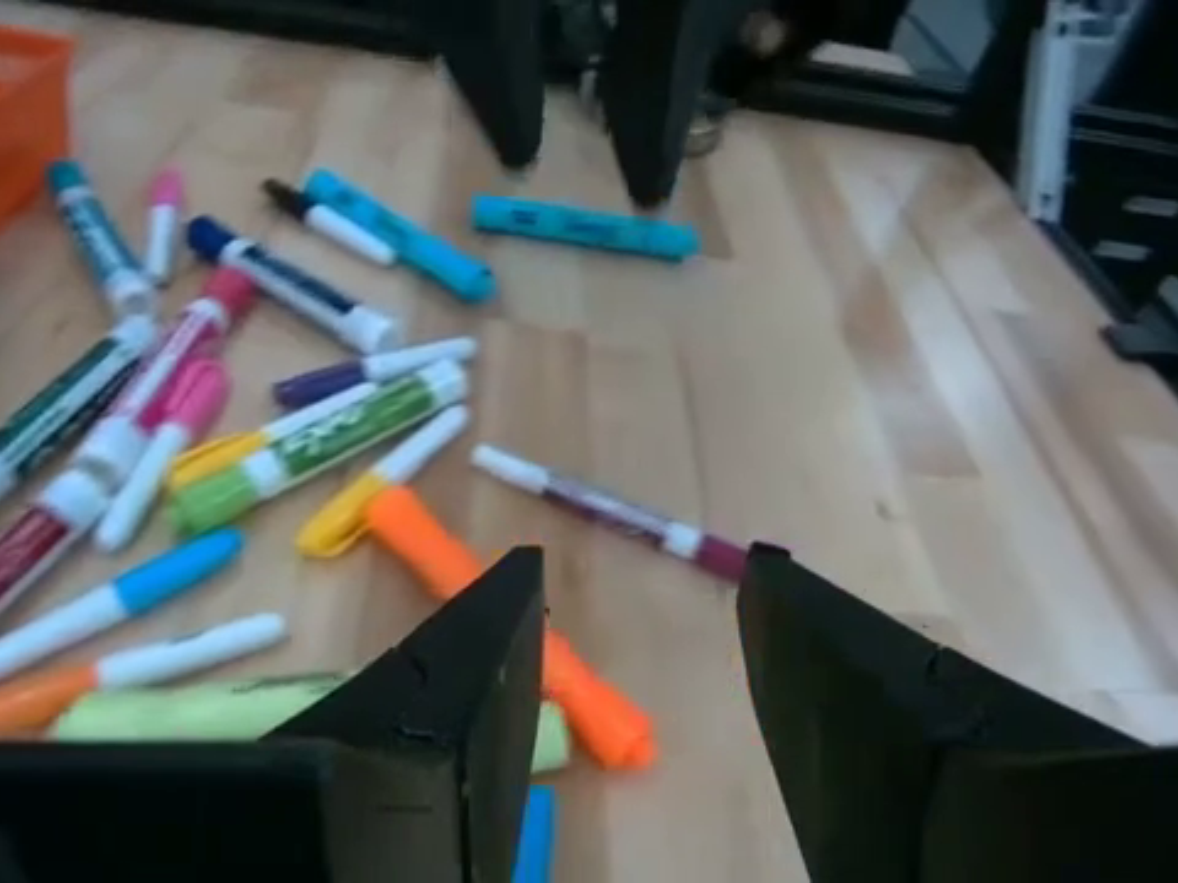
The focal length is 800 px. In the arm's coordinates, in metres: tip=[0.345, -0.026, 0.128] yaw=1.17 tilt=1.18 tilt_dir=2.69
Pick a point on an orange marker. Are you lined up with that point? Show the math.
Orange marker: pixel (587, 697)
Going straight down, the gripper lands: below the picture
Error right in the picture ~ 0.006 m
Error up in the picture ~ 0.053 m
Picture right, in the arm's axes = (cos(yaw), sin(yaw)) = (cos(1.17), sin(1.17)) = (0.390, 0.921)
Picture up, in the arm's axes = (-sin(yaw), cos(yaw)) = (-0.921, 0.390)
Move = error right * picture right + error up * picture up = 0.006 * (0.390, 0.921) + 0.053 * (-0.921, 0.390) = (-0.046, 0.026) m
New position = tip + move = (0.345, -0.026) + (-0.046, 0.026) = (0.299, 0.000) m
Length of the move = sqrt((-0.046)**2 + 0.026**2) = 0.053 m
Lined up (within 0.02 m)? 0.053 >= 0.02, so no
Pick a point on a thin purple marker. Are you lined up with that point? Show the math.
Thin purple marker: pixel (607, 511)
Going straight down, the gripper lands: below the picture
Error right in the picture ~ 0.015 m
Error up in the picture ~ 0.131 m
Picture right, in the arm's axes = (cos(yaw), sin(yaw)) = (cos(1.17), sin(1.17)) = (0.390, 0.921)
Picture up, in the arm's axes = (-sin(yaw), cos(yaw)) = (-0.921, 0.390)
Move = error right * picture right + error up * picture up = 0.015 * (0.390, 0.921) + 0.131 * (-0.921, 0.390) = (-0.115, 0.065) m
New position = tip + move = (0.345, -0.026) + (-0.115, 0.065) = (0.230, 0.039) m
Length of the move = sqrt((-0.115)**2 + 0.065**2) = 0.132 m
Lined up (within 0.02 m)? 0.132 >= 0.02, so no
